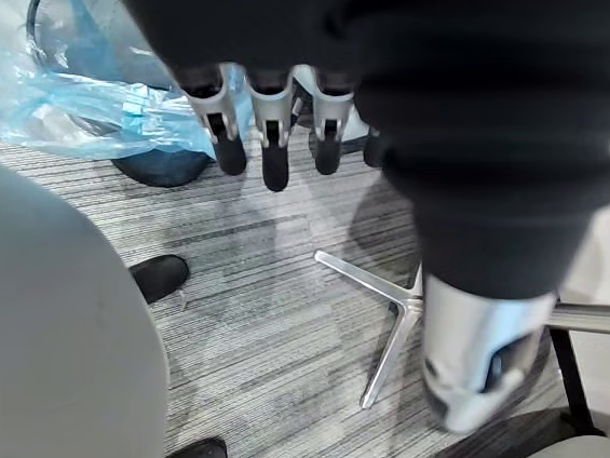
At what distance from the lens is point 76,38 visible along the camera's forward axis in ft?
1.157

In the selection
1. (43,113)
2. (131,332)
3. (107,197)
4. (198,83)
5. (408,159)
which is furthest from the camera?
(107,197)

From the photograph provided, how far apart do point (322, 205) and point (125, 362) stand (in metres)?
0.566

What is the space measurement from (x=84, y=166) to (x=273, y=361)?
1.492 feet

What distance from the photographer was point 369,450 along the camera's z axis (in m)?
0.639

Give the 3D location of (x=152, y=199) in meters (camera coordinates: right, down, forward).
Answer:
(-0.258, -0.050, 0.562)

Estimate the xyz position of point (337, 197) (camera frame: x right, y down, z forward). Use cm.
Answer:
(7.1, -6.9, 70.7)

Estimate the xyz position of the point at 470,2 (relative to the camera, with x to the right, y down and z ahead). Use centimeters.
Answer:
(2.0, -2.7, 3.9)

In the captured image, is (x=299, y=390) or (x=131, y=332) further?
(x=299, y=390)

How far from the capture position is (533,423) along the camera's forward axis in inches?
31.79

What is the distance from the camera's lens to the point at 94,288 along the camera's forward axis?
0.143 metres

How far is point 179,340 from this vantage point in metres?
0.543

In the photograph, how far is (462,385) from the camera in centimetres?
6.8

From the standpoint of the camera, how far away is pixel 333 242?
0.684 m

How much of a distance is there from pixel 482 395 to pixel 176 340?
0.555 metres

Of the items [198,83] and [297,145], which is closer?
[198,83]

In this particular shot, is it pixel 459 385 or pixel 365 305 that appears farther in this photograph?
pixel 365 305

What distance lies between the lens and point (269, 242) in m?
0.631

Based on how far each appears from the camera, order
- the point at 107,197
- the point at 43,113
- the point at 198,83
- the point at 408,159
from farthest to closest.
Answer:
the point at 107,197, the point at 43,113, the point at 198,83, the point at 408,159

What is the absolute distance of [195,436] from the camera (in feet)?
1.741

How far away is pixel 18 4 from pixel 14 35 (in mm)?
32

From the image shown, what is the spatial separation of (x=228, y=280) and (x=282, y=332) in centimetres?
14.2

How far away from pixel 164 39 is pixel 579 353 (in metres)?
1.056
